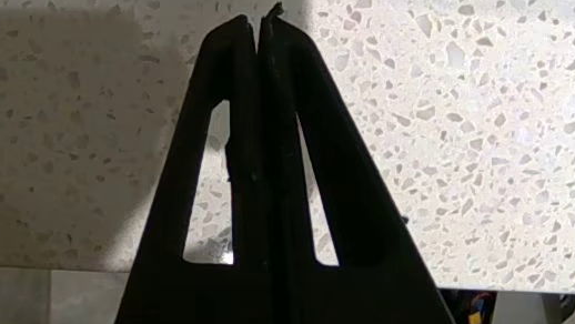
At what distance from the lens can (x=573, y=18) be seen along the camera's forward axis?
22.5 cm

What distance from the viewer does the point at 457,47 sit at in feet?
0.732

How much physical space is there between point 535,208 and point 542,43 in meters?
0.056

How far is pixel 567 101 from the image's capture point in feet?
0.775

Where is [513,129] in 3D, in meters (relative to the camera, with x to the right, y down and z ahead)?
(0.070, -0.011, 0.237)

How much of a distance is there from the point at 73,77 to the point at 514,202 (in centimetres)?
14.8

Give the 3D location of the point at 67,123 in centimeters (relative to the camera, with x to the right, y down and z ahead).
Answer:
(-6.8, -1.2, 21.4)

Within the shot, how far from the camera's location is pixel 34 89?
0.208 metres

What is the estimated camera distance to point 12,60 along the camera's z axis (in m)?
0.204

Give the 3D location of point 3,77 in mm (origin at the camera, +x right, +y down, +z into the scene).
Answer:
(-85, -25, 205)

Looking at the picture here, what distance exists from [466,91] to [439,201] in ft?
0.125

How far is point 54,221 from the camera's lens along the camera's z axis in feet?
0.747

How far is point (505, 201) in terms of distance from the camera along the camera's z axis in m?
0.248

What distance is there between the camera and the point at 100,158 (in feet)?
0.724

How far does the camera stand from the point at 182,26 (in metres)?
0.207
